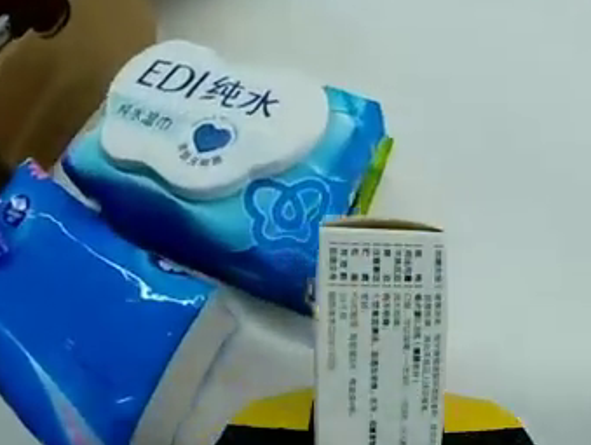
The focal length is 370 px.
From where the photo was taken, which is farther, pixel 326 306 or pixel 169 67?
pixel 169 67

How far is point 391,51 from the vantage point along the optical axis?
262 millimetres

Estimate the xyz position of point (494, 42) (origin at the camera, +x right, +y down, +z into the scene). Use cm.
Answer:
(18.0, -17.4, 28.0)

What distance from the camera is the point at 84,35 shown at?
0.623 feet

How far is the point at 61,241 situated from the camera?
12.9 centimetres

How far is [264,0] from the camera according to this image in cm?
29.4

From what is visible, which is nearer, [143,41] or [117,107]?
[117,107]

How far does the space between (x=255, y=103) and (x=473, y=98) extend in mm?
182

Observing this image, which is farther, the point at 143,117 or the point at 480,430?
the point at 143,117

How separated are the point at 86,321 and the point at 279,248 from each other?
7.9 centimetres

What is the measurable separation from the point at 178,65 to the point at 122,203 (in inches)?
2.73

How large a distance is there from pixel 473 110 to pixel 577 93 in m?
0.145

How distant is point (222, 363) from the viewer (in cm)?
16.6

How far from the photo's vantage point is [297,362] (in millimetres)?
166

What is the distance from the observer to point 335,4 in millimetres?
293

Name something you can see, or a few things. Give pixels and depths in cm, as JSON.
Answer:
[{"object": "small carton", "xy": [377, 379], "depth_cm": 7.0}, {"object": "worktop", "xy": [543, 150], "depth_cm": 22.3}]

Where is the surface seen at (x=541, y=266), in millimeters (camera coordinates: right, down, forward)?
(147, 26, 184)

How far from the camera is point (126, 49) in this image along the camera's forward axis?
23.5cm
